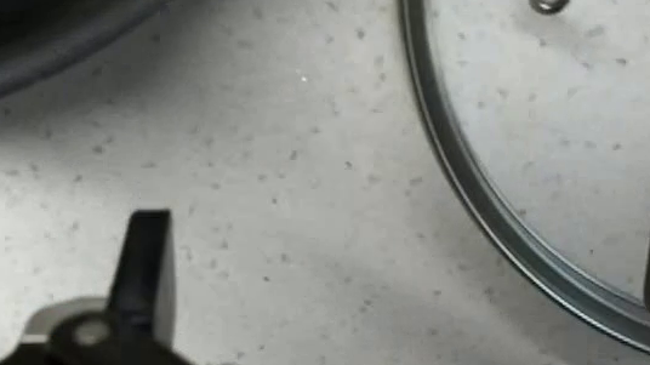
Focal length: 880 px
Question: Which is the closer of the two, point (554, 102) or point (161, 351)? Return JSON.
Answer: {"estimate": "point (161, 351)"}

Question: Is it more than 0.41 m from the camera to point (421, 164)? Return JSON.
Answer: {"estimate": false}

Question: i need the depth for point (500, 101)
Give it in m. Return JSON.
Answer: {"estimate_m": 0.261}

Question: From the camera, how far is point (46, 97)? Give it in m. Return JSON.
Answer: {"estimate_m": 0.253}

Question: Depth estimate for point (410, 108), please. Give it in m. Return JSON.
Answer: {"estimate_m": 0.260}

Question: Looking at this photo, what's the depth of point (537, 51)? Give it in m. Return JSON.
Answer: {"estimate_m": 0.254}

